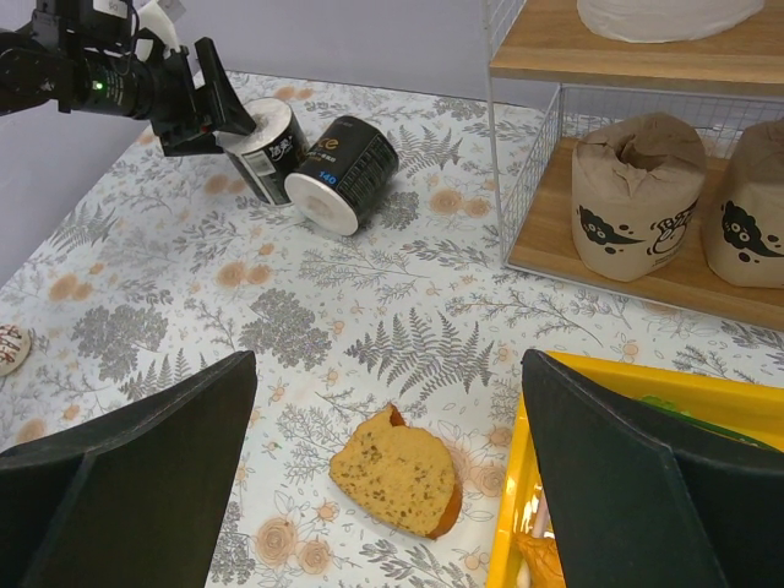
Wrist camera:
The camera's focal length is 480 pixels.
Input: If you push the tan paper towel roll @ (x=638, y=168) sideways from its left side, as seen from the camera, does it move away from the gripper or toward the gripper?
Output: away from the gripper
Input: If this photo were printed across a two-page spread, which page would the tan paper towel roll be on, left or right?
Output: right
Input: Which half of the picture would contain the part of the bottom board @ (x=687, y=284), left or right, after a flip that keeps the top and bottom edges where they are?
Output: left
